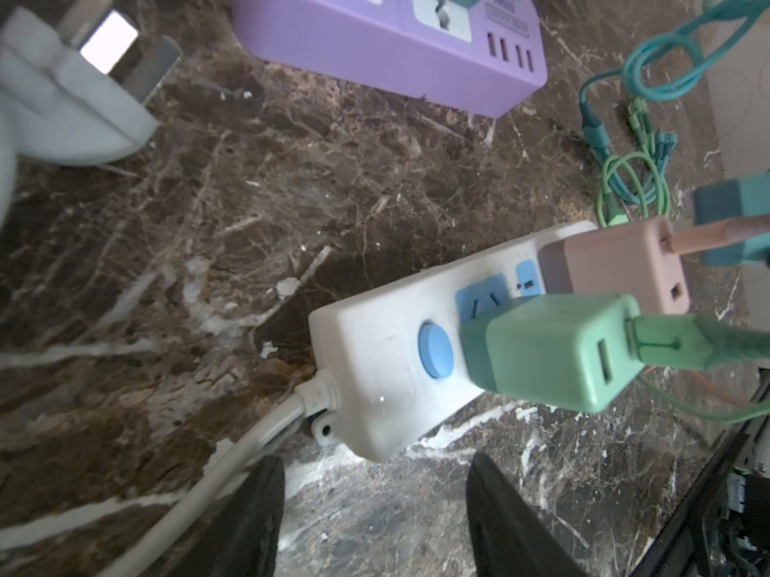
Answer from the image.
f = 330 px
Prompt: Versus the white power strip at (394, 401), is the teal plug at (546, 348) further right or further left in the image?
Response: right

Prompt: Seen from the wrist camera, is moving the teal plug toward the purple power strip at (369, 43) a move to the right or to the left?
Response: left

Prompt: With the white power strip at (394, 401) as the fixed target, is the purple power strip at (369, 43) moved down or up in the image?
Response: down

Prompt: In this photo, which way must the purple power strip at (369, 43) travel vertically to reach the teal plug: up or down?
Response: down

